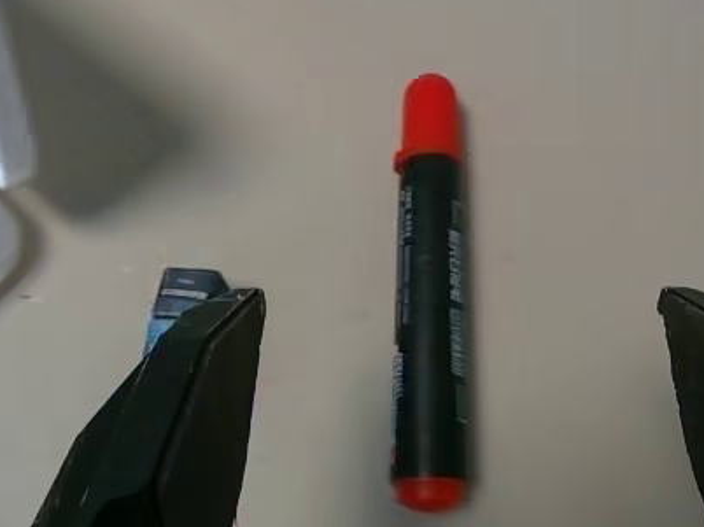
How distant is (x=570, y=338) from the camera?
181 millimetres

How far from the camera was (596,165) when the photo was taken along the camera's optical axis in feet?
0.670

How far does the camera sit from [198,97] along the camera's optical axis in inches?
9.05

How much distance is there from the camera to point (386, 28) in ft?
0.773

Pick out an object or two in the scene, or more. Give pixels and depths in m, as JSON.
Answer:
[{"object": "red marker", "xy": [431, 295], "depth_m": 0.176}]

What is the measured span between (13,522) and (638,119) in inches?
8.14

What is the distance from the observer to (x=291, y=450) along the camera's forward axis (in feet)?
0.577

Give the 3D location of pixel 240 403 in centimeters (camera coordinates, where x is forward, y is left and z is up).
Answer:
(11.3, 1.8, -2.3)

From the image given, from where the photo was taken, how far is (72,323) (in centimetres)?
19.8

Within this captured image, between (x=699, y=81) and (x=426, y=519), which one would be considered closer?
(x=426, y=519)

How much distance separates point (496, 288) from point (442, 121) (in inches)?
2.02

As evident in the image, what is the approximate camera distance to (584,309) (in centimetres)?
18.4

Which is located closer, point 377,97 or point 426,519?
point 426,519

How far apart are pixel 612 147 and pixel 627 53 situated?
0.039 m

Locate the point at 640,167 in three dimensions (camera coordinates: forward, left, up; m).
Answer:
(0.203, -0.087, 0.029)

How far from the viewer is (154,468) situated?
8.1 cm

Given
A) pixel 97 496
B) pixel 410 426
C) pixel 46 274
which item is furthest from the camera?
pixel 46 274

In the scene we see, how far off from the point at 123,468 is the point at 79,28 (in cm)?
20.7
